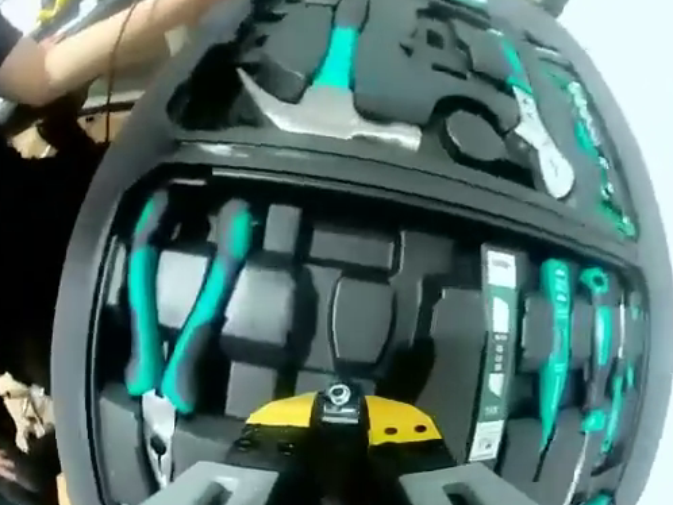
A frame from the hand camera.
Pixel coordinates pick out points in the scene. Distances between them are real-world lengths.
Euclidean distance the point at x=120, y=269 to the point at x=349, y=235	11.3 cm
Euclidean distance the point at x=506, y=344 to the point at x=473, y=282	3.4 cm
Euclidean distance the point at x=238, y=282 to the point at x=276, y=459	6.8 cm
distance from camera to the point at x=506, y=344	11.0 cm
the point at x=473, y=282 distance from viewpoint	12.0 cm
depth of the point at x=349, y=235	14.2 cm
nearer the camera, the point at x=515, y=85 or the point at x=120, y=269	the point at x=120, y=269
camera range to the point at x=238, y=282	10.8 cm
